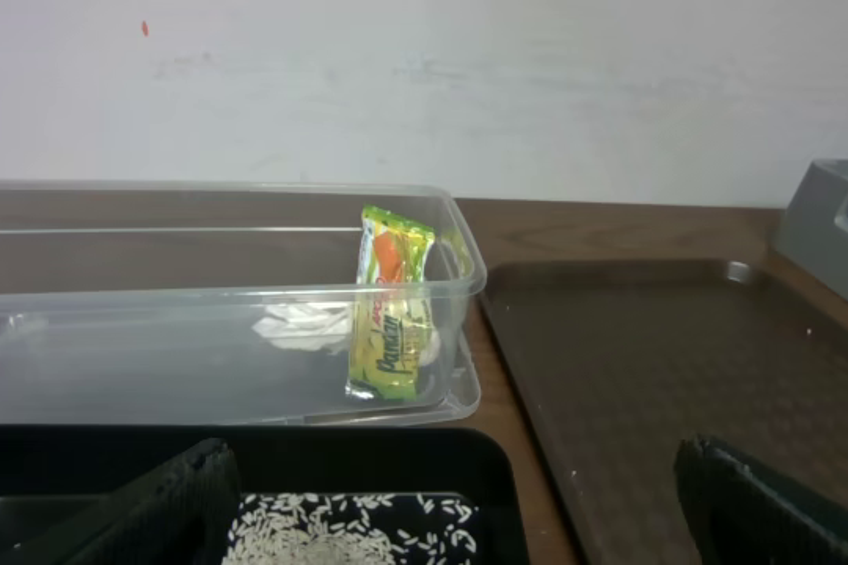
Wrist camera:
**How far left/right must the TCP travel to sit in line with the black tray located at (30, 471), in centimeters?**
left: 20.2

**If the hand keeps moving straight where it points, how far until the fingertips are level with the black tray located at (30, 471), in centimeters? Number only.**
10.6

**on the wrist cam picture how far up or down is the black tray located at (30, 471) from where the fingers aim
Answer in centimeters.**
down: 11.5

